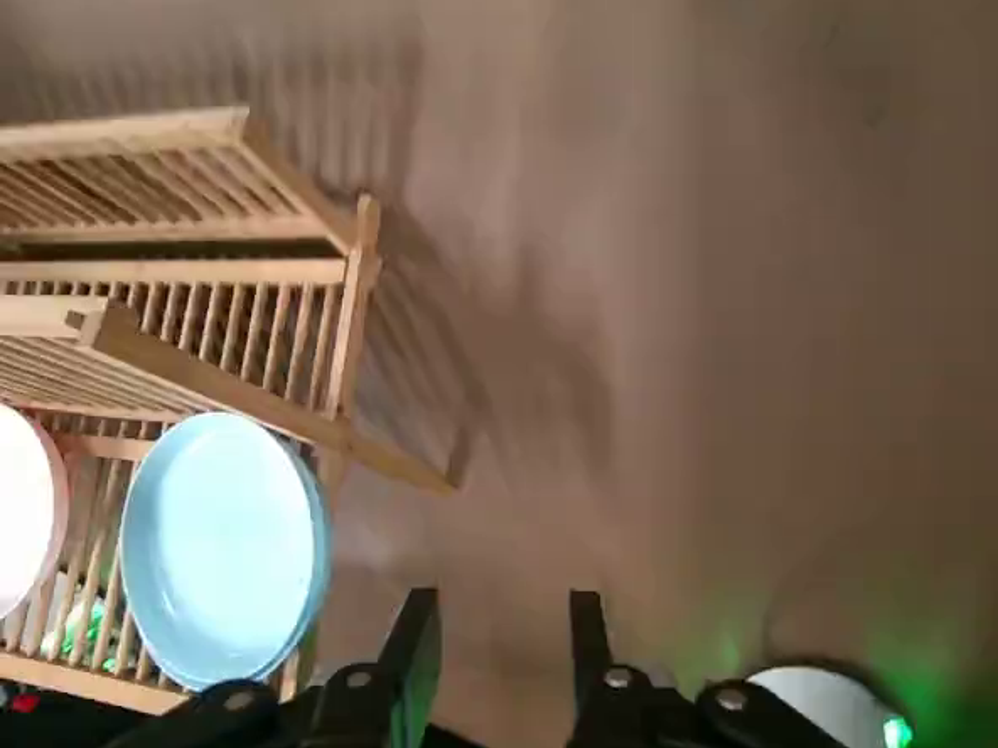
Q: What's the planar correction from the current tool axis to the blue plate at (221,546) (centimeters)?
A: left 23.4, down 10.0
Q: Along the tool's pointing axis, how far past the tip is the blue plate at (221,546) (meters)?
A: 0.323
